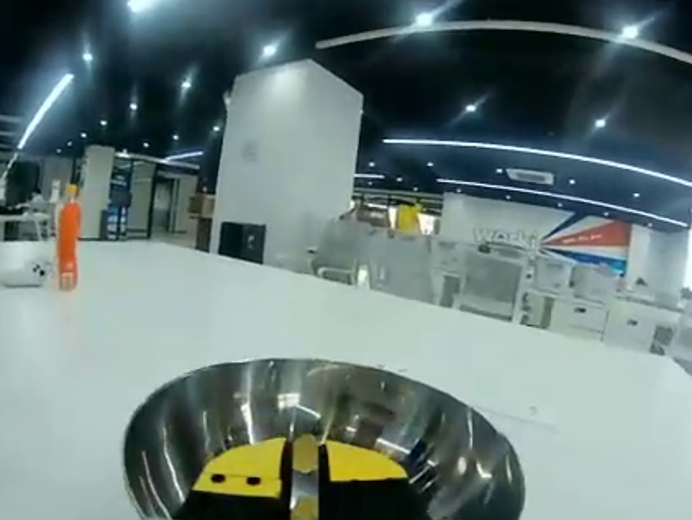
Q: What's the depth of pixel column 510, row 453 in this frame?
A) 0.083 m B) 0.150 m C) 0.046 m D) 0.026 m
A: B)
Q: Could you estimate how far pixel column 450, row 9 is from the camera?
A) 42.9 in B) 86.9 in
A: B)
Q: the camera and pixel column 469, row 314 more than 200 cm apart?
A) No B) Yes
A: A)
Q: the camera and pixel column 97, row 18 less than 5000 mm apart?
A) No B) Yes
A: B)
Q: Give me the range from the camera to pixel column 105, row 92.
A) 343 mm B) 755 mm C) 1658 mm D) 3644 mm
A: D)
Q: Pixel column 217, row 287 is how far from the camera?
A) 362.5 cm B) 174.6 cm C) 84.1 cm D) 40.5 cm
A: C)
